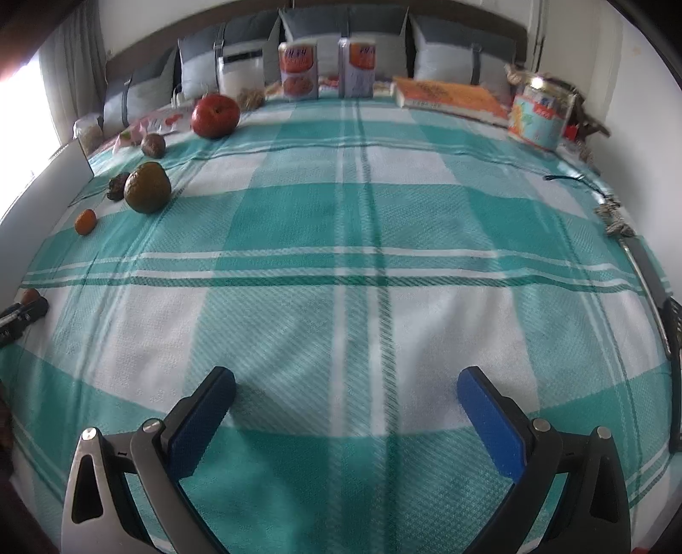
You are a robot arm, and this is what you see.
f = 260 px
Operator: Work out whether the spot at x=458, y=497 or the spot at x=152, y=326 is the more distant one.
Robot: the spot at x=152, y=326
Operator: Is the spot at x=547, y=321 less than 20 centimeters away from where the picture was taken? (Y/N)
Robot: Y.
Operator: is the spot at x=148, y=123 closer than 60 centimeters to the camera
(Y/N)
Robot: Y.
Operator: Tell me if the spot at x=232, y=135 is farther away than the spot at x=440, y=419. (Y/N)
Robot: Y.
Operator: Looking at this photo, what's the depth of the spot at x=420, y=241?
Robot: That's 15.8 centimeters.
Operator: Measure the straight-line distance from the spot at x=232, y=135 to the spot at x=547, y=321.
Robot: Somewhere around 38.8 centimeters.
